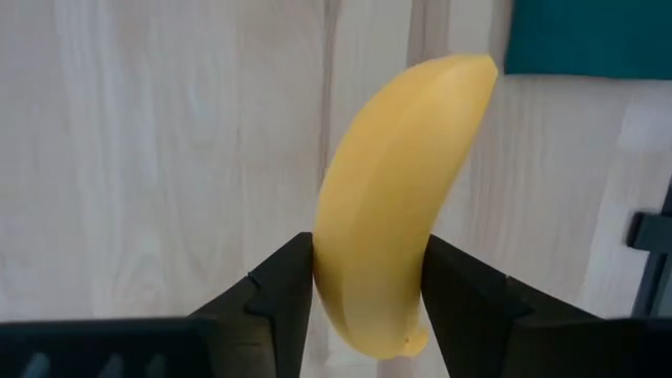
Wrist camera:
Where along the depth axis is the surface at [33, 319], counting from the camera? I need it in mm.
217 millimetres.
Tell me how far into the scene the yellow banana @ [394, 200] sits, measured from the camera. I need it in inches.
3.5 inches.
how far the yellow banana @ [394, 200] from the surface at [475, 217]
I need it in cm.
15.5 centimetres.
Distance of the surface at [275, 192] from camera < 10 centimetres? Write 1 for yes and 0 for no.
0
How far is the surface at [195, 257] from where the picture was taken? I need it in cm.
21.5 centimetres.
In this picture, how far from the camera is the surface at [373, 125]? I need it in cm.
8.9 centimetres.
